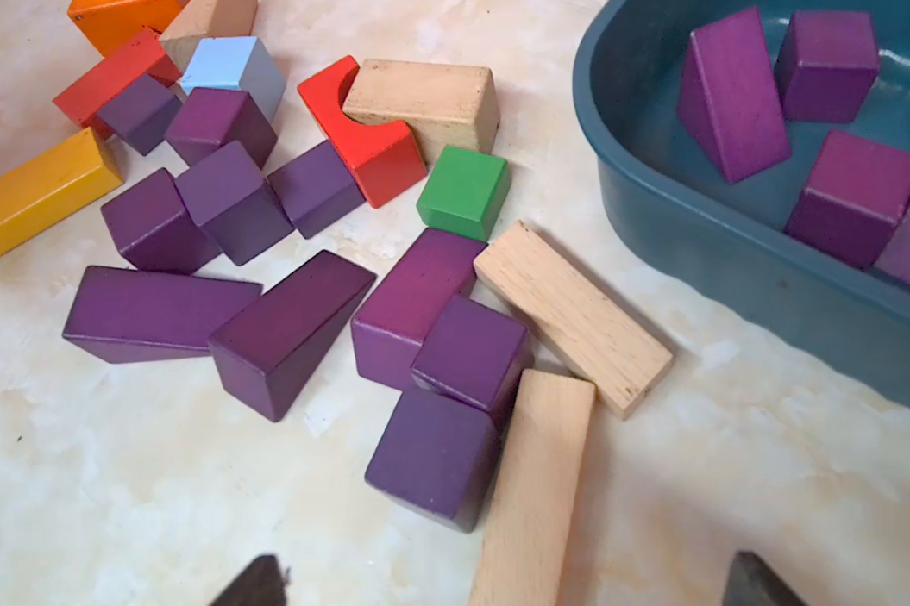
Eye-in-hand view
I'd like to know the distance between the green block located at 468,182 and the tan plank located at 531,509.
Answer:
11.9 cm
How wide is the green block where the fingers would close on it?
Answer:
3.2 cm
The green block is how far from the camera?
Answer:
23.5 cm
